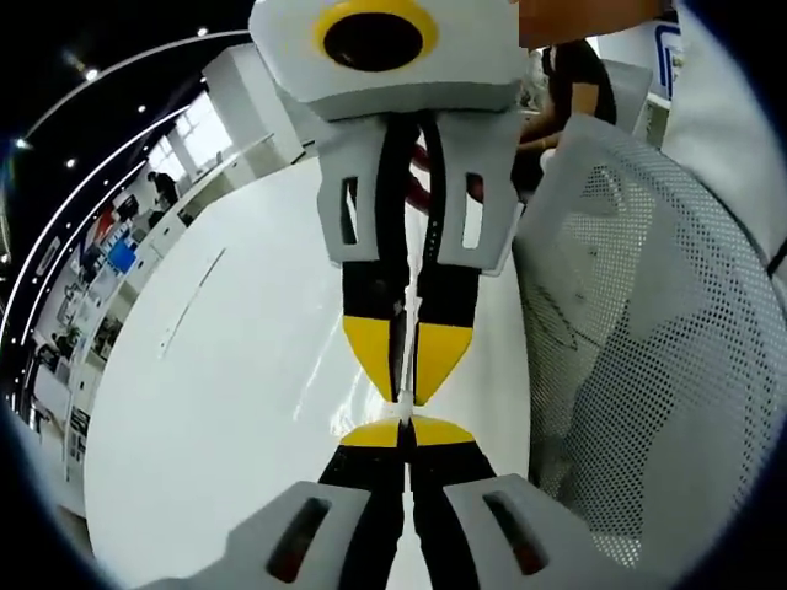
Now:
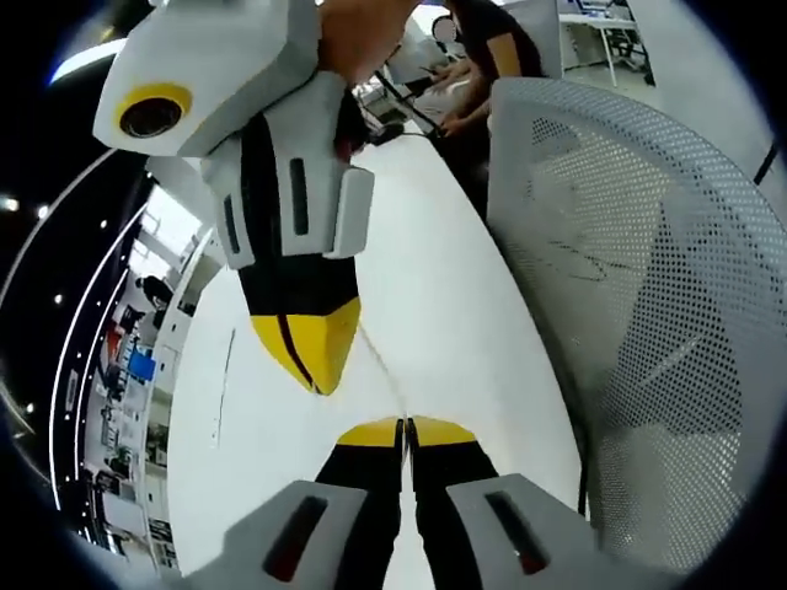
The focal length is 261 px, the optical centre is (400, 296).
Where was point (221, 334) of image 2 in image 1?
[209, 251]
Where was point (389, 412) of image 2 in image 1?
[348, 384]
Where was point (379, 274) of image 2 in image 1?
hidden
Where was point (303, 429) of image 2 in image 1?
[253, 370]
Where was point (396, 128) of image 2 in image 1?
hidden
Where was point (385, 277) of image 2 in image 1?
hidden
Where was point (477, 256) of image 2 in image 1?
hidden
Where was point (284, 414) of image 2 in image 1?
[240, 349]
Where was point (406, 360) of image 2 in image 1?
hidden
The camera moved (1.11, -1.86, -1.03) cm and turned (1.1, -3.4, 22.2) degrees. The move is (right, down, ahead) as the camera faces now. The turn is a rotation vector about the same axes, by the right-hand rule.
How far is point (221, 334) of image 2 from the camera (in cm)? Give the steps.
In image 1: (209, 251)
Lens distortion: too large to triangulate
Estimated depth ≈ 58.4 cm
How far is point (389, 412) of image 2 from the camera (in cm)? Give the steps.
In image 1: (348, 384)
Lens distortion: too large to triangulate
Estimated depth ≈ 23.7 cm
